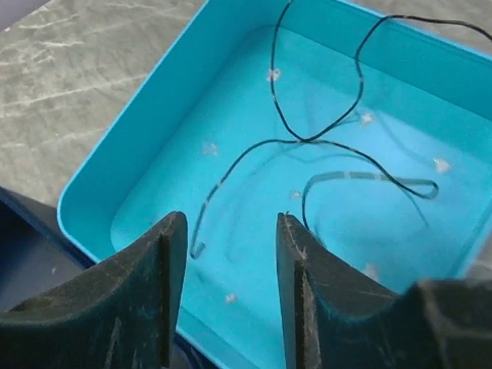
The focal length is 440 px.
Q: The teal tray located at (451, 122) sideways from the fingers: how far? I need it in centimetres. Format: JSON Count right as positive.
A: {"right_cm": 12.2}
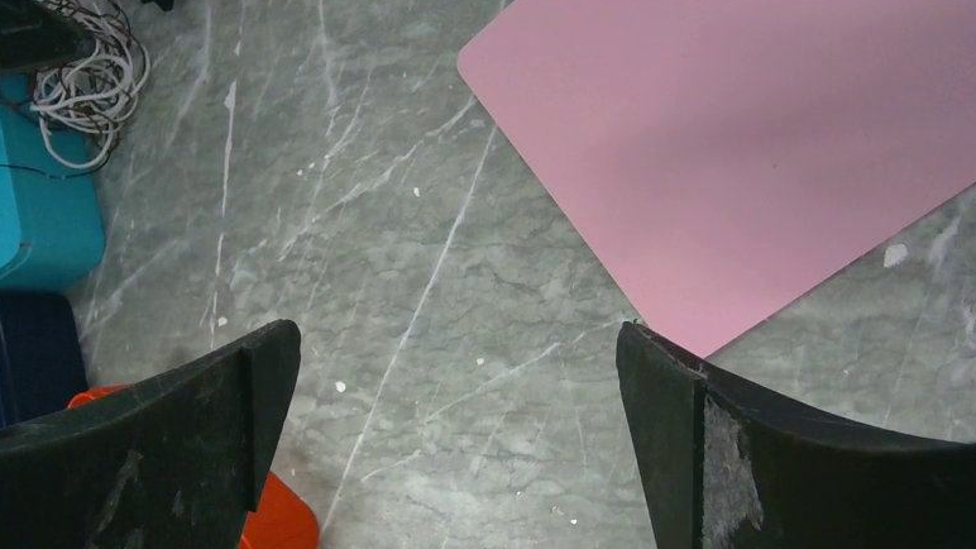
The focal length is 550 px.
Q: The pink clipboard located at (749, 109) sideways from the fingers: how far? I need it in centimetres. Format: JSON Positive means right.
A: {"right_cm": 13.5}
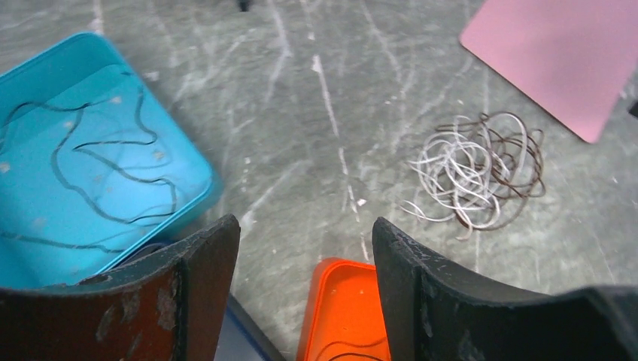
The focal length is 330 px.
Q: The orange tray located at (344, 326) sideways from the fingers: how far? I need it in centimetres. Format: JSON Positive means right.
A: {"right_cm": 3.2}
